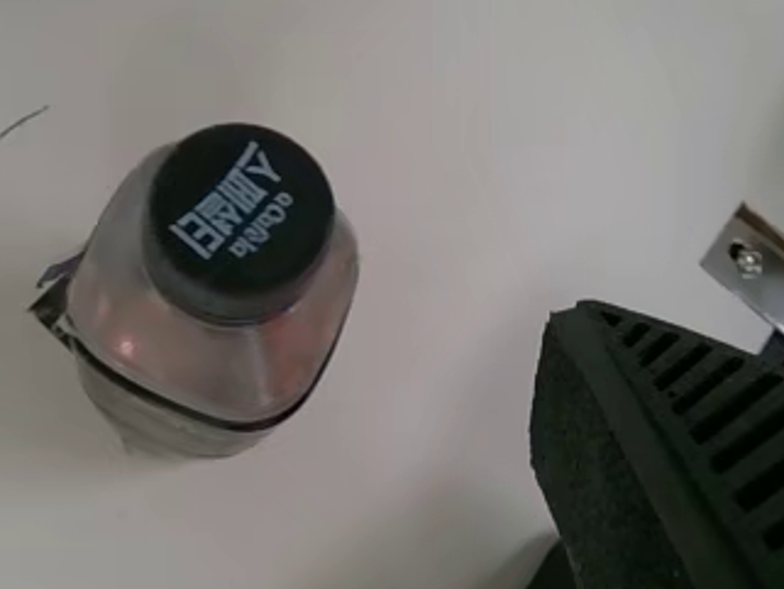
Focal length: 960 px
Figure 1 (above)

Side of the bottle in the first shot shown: left.
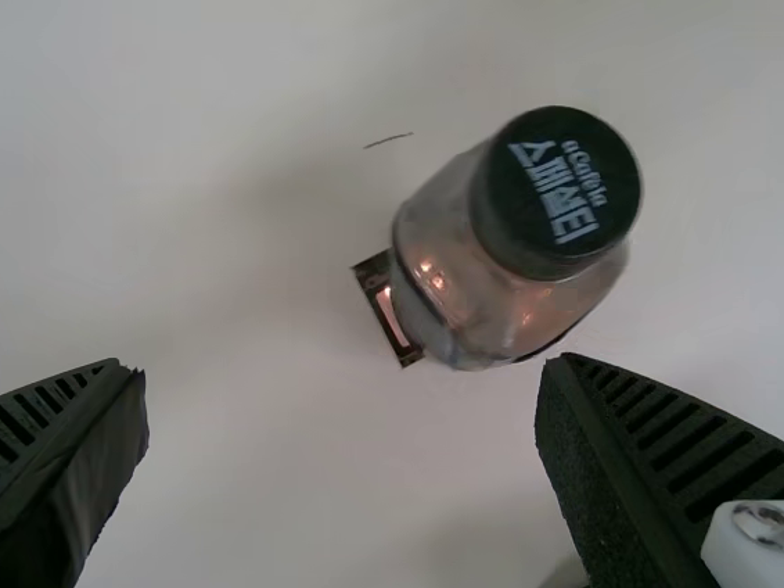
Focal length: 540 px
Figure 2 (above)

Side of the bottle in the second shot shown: right.
